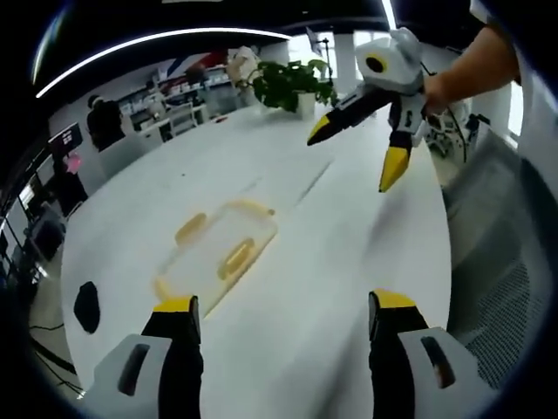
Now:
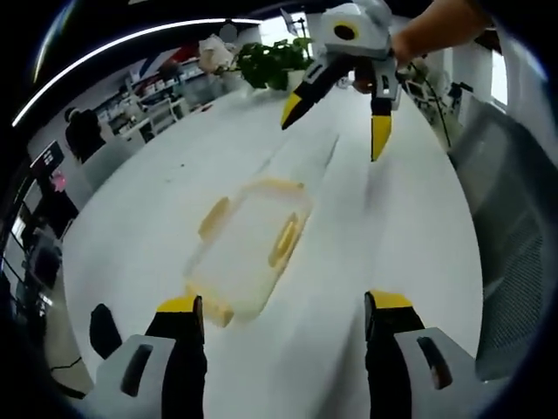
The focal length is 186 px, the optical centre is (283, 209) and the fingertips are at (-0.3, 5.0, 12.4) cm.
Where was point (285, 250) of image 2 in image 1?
[237, 266]
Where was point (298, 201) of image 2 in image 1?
[266, 225]
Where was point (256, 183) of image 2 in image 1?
[237, 203]
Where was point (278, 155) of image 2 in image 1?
[265, 179]
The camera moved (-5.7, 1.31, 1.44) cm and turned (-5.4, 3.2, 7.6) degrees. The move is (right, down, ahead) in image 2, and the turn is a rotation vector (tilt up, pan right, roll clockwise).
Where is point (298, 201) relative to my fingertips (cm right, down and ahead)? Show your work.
Same point in image 1: (266, 225)
Lens distortion: small
Without the rotation = (266, 225) rotated by (5.4, -3.2, -7.6) degrees = (257, 210)
Shift in x = 257 - 298 = -41 px
Pixels from centre = 257 - 283 = -26 px
Depth = (focal length × move right - pixels from centre × move ahead) / shift = (186 × (-5.7) - (-26) × 1.44) / (-41) = (-1060.2 - (-37.44)) / (-41) = -1022.76 / (-41) = 24.9 cm
Right of the camera = (x - centre x) × depth / focal length = (298 - 283) × 24.9 / 186 = 2.0 cm
Down from the camera = (y - centre y) × depth / focal length = (201 - 209) × 24.9 / 186 = -1.1 cm
From the fingertips = (right, down, depth) - fingertips = (2.0, -1.1, 24.9) - (-0.3, 5.0, 12.4) = (2.3, -6.1, 12.5) cm
If I closed now, would that point be between the fingertips? no
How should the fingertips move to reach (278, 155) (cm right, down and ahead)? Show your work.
Same point in image 1: (265, 179)
Lens distortion: small
Without the rotation = (265, 179) rotated by (5.4, -3.2, -7.6) degrees = (249, 164)
Shift in x = 249 - 278 = -29 px
Pixels from centre = 249 - 283 = -34 px
Depth = (focal length × move right - pixels from centre × move ahead) / shift = (186 × (-5.7) - (-34) × 1.44) / (-29) = (-1060.2 - (-48.96)) / (-29) = -1011.24 / (-29) = 34.9 cm
Right of the camera ≈ -1.0 cm
Down from the camera ≈ -10.4 cm
From the fingertips = (right, down, depth) - fingertips = (-1.0, -10.4, 34.9) - (-0.3, 5.0, 12.4) = (-0.7, -15.4, 22.5) cm
If I closed now, would that point be between the fingertips? no
